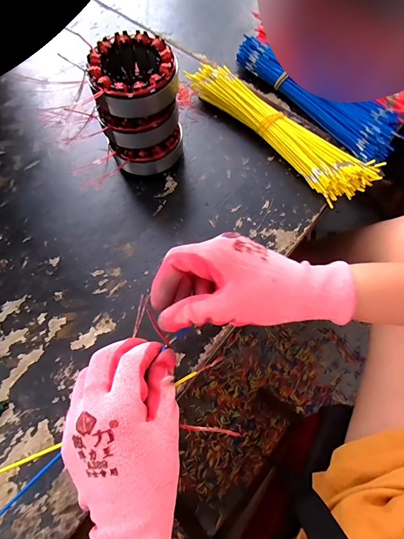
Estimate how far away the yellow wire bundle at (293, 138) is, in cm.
40.2
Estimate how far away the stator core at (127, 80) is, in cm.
31.6
